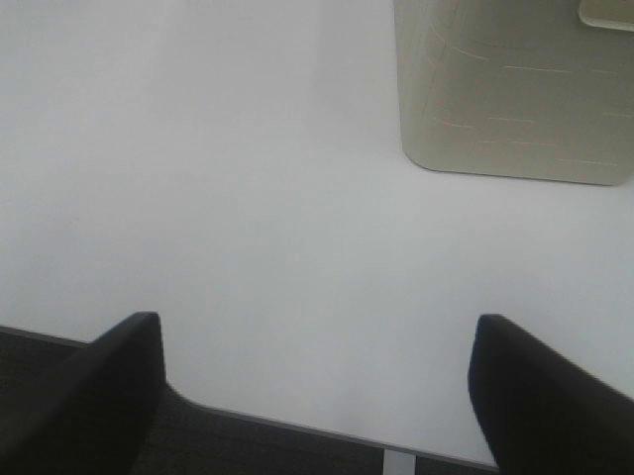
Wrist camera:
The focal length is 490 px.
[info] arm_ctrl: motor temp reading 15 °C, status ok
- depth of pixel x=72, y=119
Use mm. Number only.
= 476
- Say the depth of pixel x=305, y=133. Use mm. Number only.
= 491
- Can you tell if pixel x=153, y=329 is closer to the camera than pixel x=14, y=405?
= no
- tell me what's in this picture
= a gripper's two dark fingers are over a mostly bare whitish table, with a beige-grey object partly in view at the top right.
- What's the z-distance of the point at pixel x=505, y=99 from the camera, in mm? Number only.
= 381
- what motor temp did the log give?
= the log gives a motor temp of 15 °C.
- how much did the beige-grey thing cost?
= can't tell from a photo
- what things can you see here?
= a pale tabletop, part of a beige-grey object with rounded corners, two dark gripper fingers and a dark floor.
